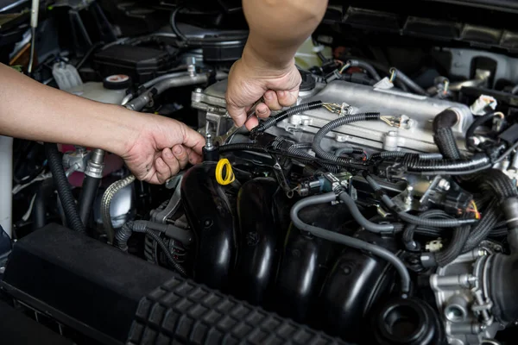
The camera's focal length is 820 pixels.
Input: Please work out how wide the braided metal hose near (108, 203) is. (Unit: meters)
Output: 0.014 m
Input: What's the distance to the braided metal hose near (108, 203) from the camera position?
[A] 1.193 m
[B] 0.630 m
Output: [A]
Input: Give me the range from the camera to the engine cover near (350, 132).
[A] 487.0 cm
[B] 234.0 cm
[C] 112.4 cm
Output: [C]
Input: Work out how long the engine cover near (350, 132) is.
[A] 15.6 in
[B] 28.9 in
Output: [A]
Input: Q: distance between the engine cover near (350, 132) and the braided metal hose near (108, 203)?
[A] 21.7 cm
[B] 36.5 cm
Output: [B]
